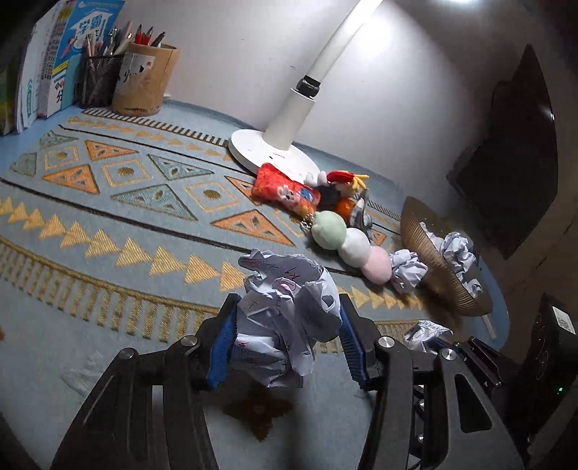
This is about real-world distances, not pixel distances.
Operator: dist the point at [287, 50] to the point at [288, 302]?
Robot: 408 mm
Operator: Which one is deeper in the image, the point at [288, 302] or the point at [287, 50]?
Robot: the point at [287, 50]
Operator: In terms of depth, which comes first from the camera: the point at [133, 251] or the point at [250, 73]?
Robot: the point at [133, 251]
